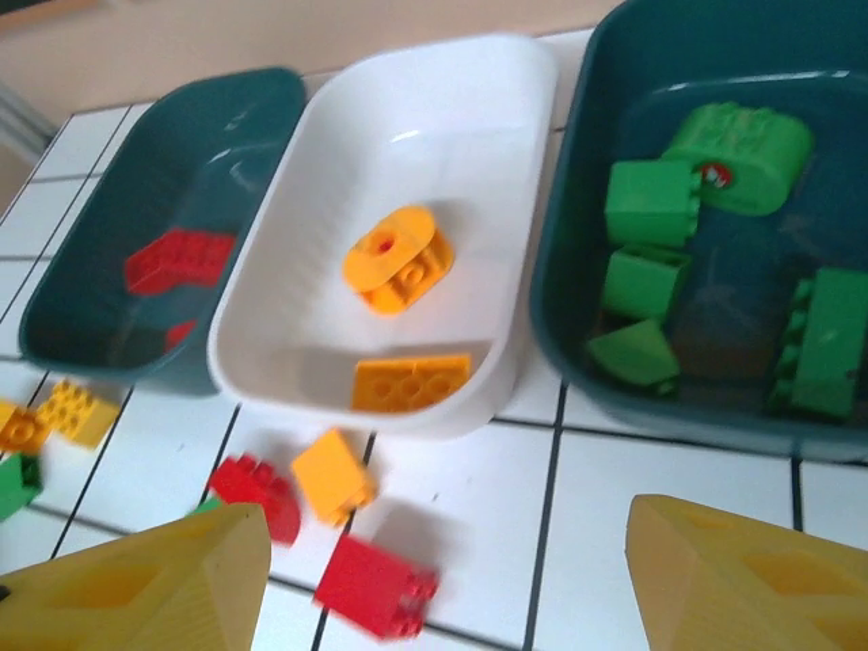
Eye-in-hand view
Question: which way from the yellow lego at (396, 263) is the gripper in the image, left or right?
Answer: Right.

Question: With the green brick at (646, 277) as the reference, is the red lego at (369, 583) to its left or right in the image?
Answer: Left.

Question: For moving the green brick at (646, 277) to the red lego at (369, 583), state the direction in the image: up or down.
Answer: Down.

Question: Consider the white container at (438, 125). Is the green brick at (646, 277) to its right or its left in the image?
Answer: Right.

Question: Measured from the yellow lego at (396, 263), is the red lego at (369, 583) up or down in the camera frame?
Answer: Down.

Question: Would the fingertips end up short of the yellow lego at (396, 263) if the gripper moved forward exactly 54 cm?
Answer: Nope.

